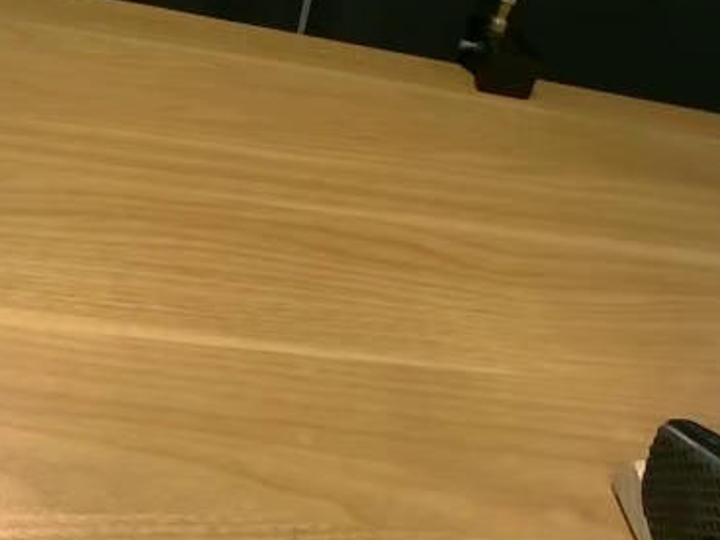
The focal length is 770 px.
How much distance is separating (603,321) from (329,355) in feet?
0.515

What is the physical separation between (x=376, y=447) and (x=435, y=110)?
1.040 feet

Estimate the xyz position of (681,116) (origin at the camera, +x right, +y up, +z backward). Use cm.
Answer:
(27.6, 13.4, -68.7)

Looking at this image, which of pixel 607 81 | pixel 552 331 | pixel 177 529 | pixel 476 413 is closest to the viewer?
pixel 177 529

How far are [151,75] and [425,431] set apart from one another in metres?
0.298

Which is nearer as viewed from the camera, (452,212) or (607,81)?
(452,212)

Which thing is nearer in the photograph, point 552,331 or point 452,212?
point 552,331

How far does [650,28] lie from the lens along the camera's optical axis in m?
0.748

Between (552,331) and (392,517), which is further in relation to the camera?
(552,331)

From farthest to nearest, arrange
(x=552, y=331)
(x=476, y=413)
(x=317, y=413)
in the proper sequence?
(x=552, y=331)
(x=476, y=413)
(x=317, y=413)

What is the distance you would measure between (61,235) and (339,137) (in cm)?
20.3

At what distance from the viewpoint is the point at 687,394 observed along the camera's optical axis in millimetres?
382

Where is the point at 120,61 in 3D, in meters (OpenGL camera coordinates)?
(-0.157, 0.137, -0.480)

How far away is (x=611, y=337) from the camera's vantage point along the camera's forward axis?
1.309 ft

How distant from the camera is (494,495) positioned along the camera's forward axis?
0.299 meters

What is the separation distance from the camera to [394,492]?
28.5cm

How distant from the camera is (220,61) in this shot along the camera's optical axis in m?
0.519

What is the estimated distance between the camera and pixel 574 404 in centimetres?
35.2

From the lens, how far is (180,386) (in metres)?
0.292

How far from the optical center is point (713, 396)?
0.386m

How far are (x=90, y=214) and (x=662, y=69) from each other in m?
0.623

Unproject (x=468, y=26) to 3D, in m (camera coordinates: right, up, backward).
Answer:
(0.090, 0.204, -0.638)

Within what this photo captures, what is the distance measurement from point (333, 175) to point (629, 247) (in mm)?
182
